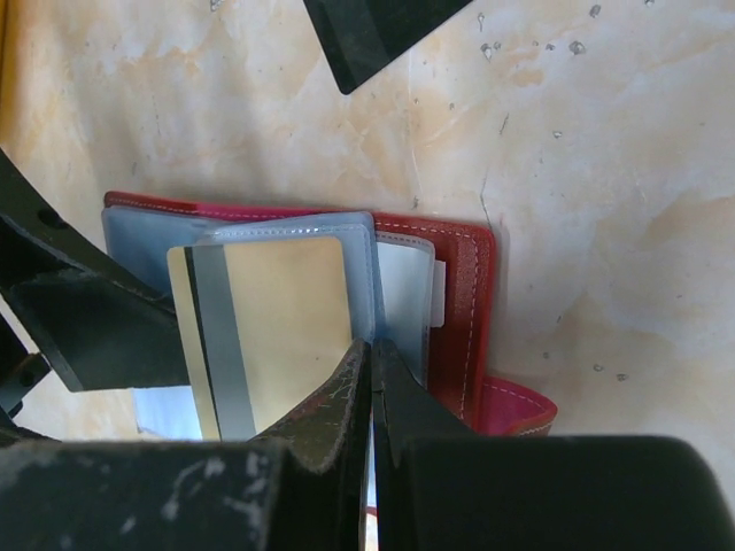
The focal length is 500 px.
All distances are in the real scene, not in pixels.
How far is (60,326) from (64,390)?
0.19 meters

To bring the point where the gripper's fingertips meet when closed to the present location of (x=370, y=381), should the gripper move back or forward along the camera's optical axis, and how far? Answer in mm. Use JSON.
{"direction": "back", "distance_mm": 34}

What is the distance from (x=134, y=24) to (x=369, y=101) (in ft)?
0.39

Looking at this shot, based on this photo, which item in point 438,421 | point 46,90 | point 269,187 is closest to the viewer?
point 438,421

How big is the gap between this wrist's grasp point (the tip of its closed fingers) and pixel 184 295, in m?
0.06

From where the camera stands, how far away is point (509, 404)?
13.2 cm

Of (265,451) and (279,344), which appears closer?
(265,451)

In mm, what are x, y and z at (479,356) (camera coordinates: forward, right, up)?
(134, 31, -22)

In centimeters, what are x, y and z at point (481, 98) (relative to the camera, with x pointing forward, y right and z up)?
(12.1, 2.8, 4.4)

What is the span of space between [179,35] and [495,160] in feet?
0.43

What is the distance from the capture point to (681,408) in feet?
0.36

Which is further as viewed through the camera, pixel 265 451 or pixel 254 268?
pixel 254 268

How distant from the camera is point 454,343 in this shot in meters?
0.14

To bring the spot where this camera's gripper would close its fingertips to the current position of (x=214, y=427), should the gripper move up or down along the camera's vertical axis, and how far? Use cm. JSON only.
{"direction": "down", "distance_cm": 2.9}

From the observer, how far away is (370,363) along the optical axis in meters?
0.12

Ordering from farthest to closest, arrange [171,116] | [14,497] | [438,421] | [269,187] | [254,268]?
[171,116]
[269,187]
[254,268]
[438,421]
[14,497]

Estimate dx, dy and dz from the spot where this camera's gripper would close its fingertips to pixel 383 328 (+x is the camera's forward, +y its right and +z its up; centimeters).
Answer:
(-0.2, 0.2, 0.6)

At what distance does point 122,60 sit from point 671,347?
0.730 feet

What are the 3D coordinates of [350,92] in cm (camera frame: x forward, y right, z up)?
(14.3, -0.5, 5.3)

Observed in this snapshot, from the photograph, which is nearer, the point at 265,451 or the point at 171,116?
the point at 265,451

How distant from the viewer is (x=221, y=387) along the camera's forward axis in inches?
6.42

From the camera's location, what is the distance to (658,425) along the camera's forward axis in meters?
0.11

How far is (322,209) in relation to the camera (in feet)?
0.53

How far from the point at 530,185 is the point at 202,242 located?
9.8 cm

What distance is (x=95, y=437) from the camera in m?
0.31

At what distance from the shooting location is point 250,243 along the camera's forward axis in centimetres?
15.0

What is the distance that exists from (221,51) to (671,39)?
138 millimetres
